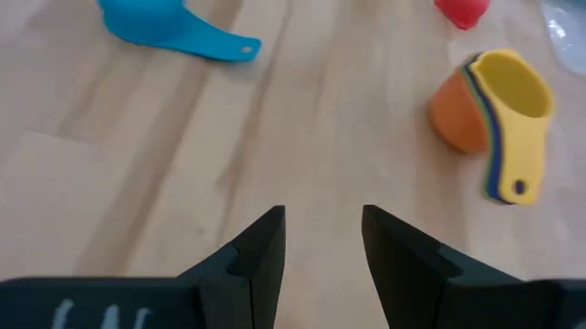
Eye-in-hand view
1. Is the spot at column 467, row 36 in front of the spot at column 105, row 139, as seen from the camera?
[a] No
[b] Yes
a
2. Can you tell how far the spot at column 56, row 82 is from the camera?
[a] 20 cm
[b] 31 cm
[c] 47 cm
a
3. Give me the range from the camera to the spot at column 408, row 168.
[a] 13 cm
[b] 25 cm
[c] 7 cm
b
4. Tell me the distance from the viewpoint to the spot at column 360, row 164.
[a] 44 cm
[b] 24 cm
b
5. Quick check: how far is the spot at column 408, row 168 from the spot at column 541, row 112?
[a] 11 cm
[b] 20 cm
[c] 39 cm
a
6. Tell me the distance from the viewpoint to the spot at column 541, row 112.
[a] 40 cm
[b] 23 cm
b
